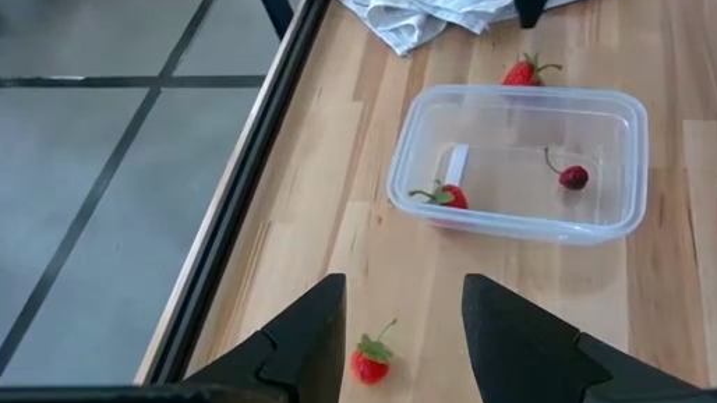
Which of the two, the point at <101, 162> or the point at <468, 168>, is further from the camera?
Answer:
The point at <101, 162>
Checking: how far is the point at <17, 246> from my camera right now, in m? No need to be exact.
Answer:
1.8m
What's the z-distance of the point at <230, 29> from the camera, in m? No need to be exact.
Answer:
2.2m
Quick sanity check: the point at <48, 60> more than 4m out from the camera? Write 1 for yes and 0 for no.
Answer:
0
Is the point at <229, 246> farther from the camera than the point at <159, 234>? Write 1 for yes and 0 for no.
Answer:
0
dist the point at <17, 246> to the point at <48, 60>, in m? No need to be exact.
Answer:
1.2m
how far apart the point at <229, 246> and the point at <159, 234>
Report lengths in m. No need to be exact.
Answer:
1.3m
